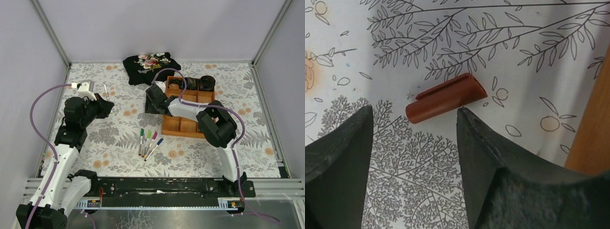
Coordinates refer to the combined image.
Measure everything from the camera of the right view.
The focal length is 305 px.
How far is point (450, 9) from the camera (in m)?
0.152
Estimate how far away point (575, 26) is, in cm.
13.6
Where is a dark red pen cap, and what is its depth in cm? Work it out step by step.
Position in the image: (445, 98)
Endpoints: (406, 111), (480, 83)
Apparent size = sqrt((480 - 406)**2 + (111 - 83)**2) = 79 px
Physical size ~ 4.1 cm
Distance from the camera = focal length * physical size / apparent size = 305 * 4.1 / 79 = 15.8 cm
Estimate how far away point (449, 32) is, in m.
0.154
